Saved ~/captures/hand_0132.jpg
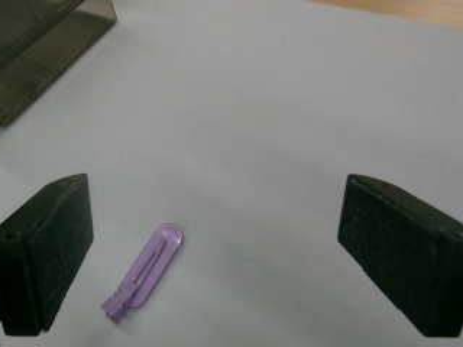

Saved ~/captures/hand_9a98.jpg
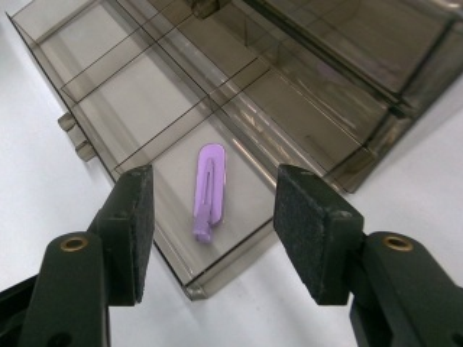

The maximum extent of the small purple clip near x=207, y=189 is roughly 5 cm.
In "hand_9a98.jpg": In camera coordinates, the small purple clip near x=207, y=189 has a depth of 16 cm.
